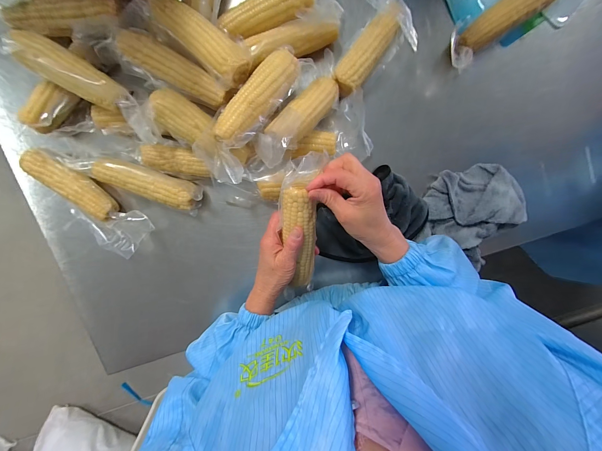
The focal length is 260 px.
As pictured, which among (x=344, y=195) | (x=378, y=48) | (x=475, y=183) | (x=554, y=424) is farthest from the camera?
(x=475, y=183)

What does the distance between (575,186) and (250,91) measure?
70.1cm

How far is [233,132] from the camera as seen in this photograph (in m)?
0.343

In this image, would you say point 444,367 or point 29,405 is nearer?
point 444,367

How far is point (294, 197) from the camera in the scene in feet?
1.058

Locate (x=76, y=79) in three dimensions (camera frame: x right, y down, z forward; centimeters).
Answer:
(-30.6, -20.0, 35.0)

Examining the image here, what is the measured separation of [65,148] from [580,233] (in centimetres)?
121.1

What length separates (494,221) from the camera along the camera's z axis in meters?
0.445

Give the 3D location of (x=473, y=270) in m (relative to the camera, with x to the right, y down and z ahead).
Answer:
(0.257, 0.068, 0.381)

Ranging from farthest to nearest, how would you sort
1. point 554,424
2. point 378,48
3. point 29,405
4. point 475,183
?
point 29,405 → point 475,183 → point 378,48 → point 554,424

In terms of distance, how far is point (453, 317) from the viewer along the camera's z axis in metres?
0.259

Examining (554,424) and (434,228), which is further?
(434,228)

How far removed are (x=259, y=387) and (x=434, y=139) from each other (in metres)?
0.480

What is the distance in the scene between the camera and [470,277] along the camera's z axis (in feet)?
1.197

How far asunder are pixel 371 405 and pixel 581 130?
27.48 inches

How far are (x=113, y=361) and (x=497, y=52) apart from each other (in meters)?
0.917

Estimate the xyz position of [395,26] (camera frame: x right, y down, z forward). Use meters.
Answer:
(0.146, -0.307, 0.394)

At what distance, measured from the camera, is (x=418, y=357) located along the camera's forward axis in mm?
229

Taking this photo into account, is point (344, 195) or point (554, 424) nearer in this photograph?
point (554, 424)

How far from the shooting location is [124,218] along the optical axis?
1.450 feet

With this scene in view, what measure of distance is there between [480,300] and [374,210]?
14.7 cm

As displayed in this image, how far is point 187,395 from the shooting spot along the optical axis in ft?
1.044

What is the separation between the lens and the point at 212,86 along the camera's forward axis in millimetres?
361
